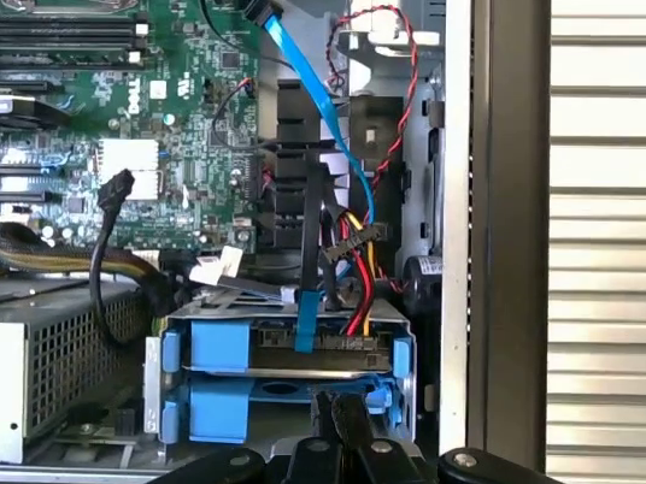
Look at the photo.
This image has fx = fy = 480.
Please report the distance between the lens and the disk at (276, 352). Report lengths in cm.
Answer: 21.8 centimetres
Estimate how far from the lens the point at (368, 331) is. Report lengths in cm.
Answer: 21.1 centimetres
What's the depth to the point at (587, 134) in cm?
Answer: 37.6 centimetres
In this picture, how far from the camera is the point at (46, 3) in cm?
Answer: 33.9 centimetres
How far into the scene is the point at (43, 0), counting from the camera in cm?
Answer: 33.8 centimetres
